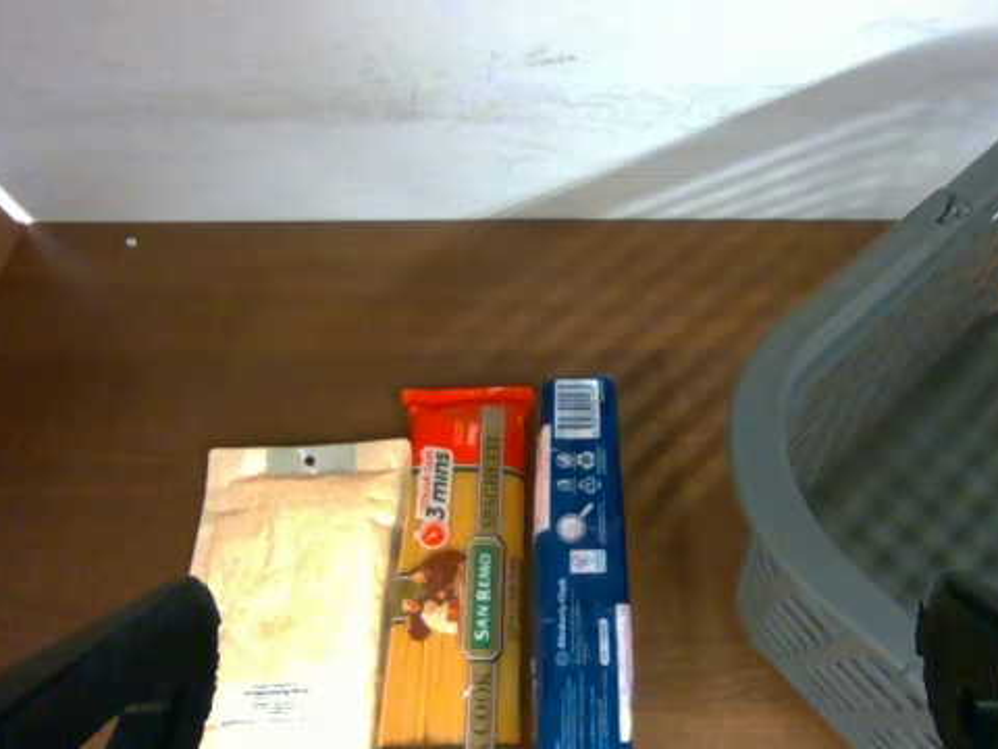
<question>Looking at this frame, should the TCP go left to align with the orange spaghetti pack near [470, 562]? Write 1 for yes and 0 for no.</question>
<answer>1</answer>
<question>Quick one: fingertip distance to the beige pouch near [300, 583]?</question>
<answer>43.3 cm</answer>
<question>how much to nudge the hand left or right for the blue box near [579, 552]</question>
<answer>1.0 cm left</answer>
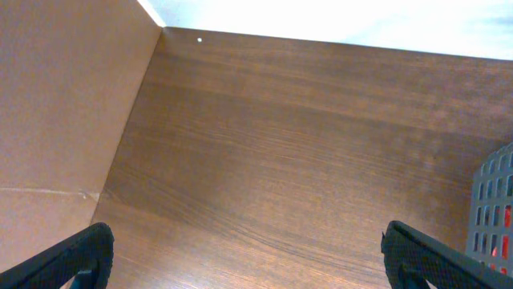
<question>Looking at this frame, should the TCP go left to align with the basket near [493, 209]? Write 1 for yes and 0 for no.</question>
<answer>0</answer>
